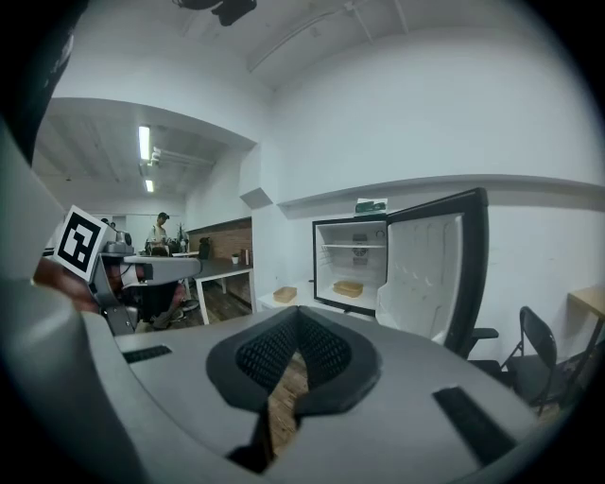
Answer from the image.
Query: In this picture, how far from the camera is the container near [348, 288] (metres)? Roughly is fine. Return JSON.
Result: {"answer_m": 0.8}
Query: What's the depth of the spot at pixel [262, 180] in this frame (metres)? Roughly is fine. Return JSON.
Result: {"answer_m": 1.3}
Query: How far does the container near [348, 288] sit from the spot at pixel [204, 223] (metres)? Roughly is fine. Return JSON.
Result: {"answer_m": 3.5}
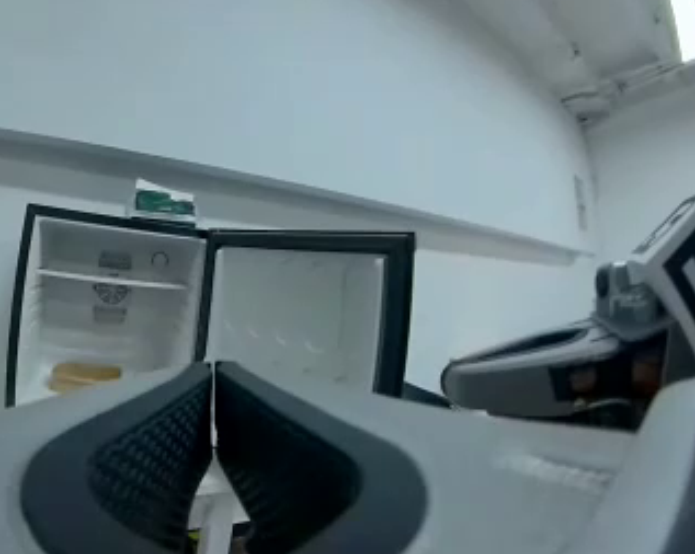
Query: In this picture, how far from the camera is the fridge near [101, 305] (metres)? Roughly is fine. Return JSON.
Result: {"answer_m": 0.7}
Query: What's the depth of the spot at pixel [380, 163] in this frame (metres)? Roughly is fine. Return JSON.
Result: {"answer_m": 1.5}
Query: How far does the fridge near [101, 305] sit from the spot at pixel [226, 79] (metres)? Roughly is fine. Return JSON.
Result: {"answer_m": 0.9}
